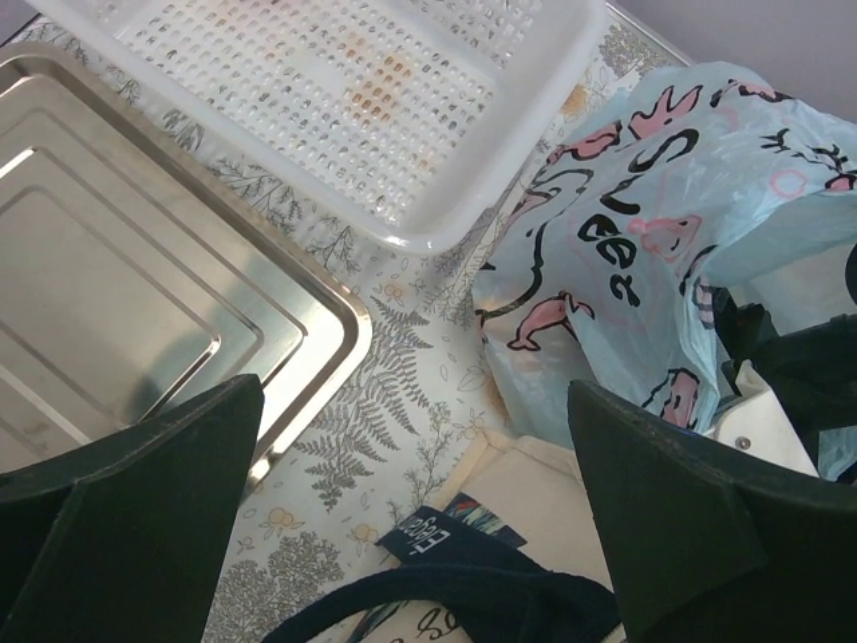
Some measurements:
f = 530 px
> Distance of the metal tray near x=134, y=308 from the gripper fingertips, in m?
0.297m
